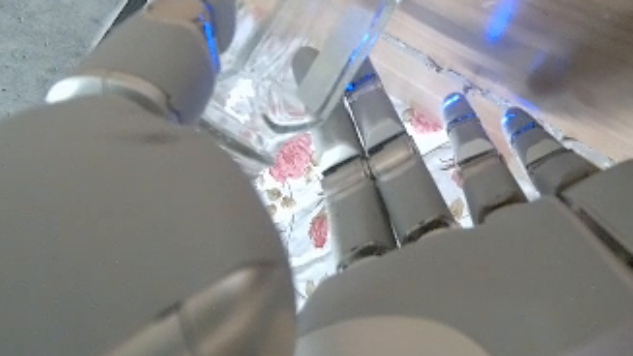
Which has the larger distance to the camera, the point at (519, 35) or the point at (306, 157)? the point at (306, 157)
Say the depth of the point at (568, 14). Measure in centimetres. 9.5 centimeters
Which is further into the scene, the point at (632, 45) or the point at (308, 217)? the point at (308, 217)
